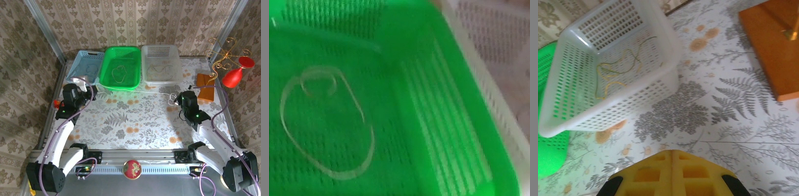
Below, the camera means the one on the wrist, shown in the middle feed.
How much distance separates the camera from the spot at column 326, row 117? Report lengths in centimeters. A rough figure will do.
44 cm
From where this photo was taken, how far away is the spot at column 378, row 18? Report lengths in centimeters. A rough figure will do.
56 cm
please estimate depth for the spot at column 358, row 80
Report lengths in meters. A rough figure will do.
0.51 m
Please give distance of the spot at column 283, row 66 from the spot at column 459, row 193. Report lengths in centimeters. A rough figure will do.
26 cm
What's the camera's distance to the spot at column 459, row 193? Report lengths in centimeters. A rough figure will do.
39 cm
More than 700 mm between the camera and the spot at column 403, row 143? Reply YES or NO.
NO
